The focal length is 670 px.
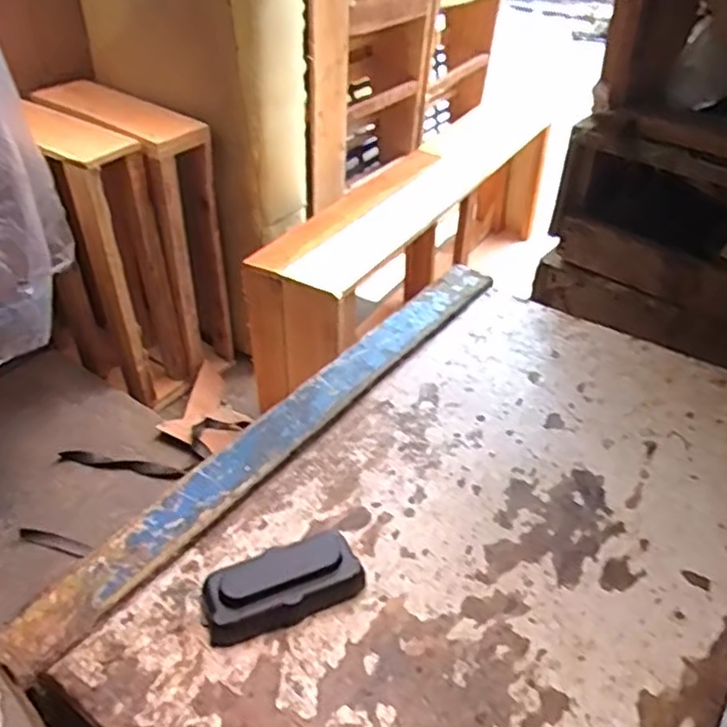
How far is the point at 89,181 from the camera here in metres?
1.371

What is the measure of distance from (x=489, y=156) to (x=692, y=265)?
1.192 meters

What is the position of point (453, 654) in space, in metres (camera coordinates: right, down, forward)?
(0.058, 0.188, 0.434)

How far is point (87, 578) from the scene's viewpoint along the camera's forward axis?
1.520 ft

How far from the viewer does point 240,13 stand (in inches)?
52.09

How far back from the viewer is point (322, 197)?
1.767 meters

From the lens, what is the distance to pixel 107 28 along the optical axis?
5.072 feet

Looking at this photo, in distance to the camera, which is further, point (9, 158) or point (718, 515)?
point (9, 158)

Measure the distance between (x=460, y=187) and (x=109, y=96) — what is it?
0.845 metres

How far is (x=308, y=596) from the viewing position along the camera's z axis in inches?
17.58

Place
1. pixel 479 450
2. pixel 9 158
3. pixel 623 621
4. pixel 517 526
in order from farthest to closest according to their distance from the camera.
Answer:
pixel 9 158
pixel 479 450
pixel 517 526
pixel 623 621

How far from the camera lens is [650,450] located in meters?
0.574

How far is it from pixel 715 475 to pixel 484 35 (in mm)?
2107

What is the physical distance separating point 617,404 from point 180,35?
123.4 centimetres

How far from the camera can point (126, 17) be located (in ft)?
4.886

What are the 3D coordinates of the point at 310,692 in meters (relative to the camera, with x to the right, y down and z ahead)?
(-0.032, 0.203, 0.414)

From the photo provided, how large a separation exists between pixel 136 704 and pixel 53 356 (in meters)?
1.506

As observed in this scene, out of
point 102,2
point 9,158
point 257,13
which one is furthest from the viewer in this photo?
point 102,2

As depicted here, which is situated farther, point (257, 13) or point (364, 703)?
point (257, 13)

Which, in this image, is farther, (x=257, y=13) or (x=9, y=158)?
(x=257, y=13)

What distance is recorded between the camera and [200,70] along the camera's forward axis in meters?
1.426

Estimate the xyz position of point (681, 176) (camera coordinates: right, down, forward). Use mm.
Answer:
(341, -200, 718)

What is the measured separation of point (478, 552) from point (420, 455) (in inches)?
4.09
